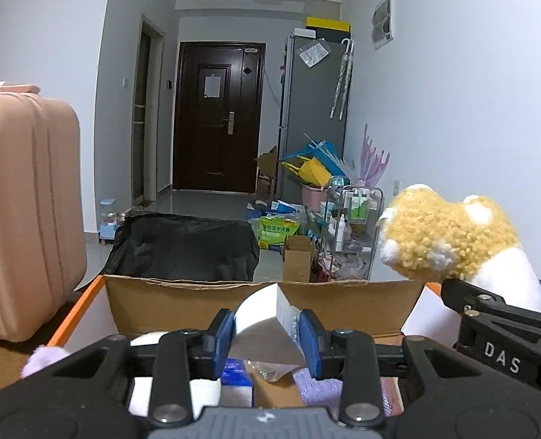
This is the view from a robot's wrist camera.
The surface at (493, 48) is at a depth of 0.79 meters.
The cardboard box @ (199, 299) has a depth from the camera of 0.29 meters.
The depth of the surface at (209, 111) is 4.35 meters.
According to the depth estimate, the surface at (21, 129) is 0.20 meters from the camera.
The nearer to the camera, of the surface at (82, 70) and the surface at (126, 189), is the surface at (82, 70).
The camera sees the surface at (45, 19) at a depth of 1.88 meters.
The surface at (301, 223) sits 2.54 meters from the camera.
